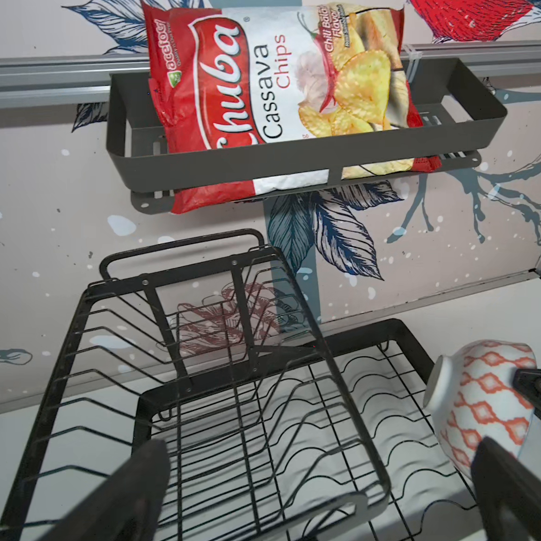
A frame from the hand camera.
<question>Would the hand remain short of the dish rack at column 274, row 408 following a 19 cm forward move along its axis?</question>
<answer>yes</answer>
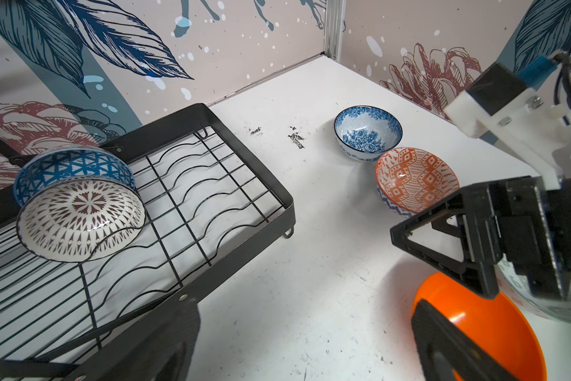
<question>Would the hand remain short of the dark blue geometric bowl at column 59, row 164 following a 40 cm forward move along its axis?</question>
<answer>no</answer>
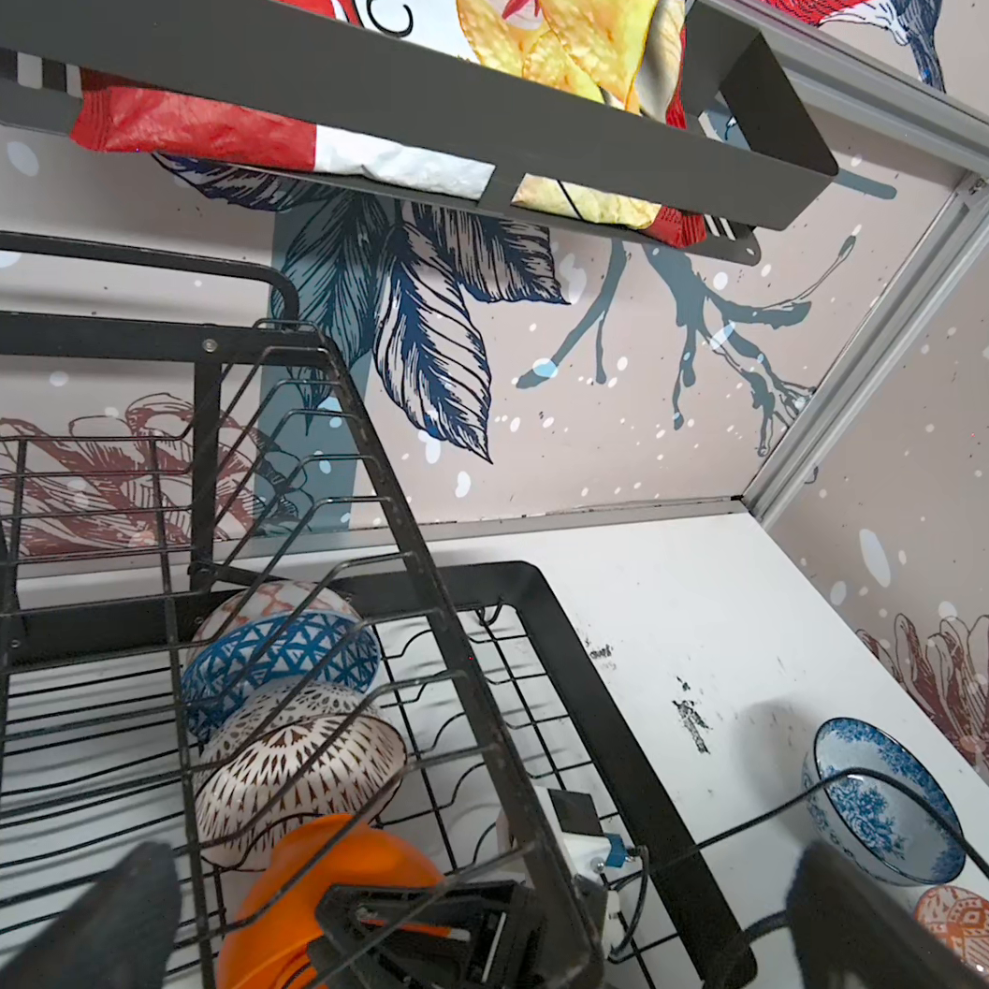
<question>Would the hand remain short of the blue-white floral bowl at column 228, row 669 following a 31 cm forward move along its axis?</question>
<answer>no</answer>
